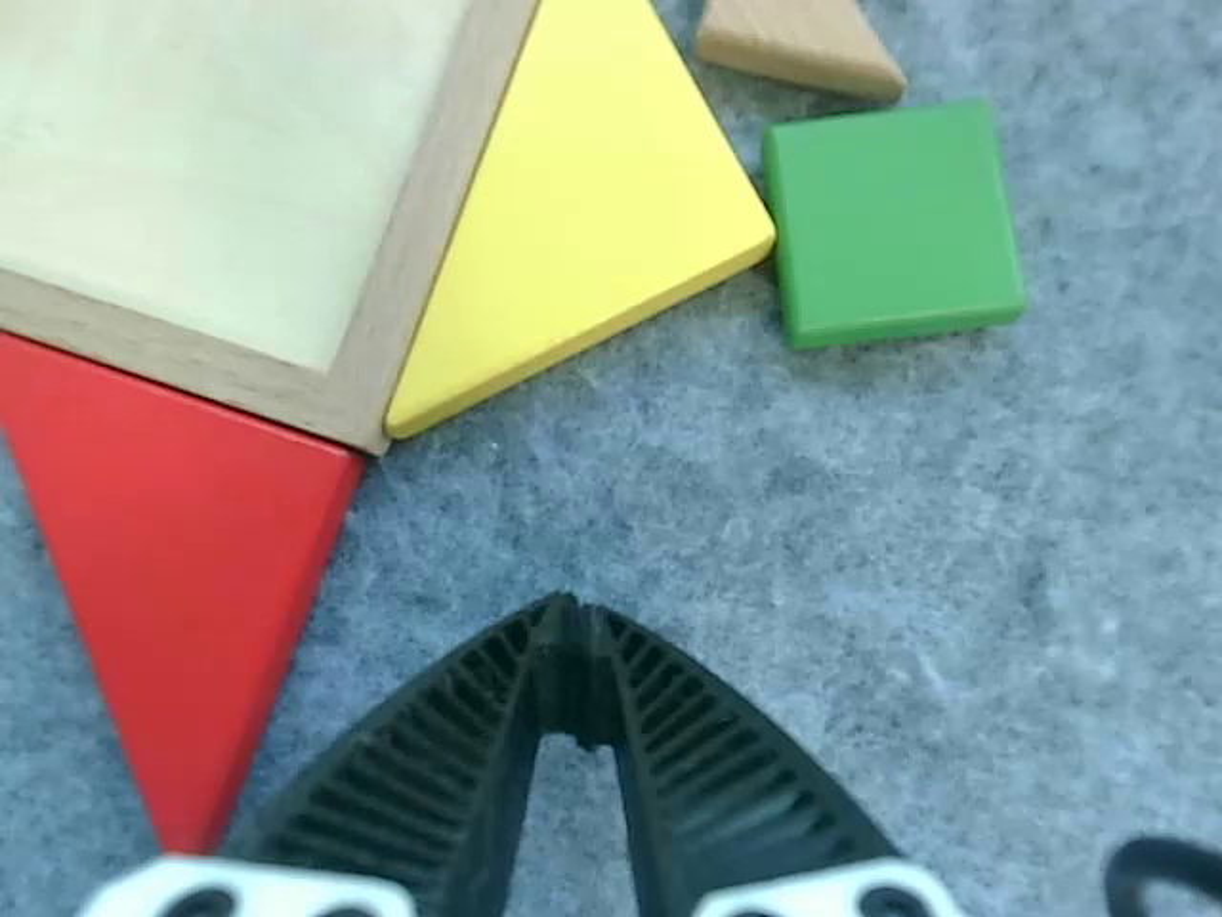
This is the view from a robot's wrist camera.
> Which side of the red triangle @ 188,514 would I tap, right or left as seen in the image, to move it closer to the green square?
left
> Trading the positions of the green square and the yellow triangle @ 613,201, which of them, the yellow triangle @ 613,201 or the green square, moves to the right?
the yellow triangle
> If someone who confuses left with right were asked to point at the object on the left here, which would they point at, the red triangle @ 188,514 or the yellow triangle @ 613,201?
the yellow triangle
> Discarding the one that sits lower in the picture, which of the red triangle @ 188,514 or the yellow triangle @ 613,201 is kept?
the yellow triangle
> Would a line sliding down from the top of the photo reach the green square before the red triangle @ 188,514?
yes
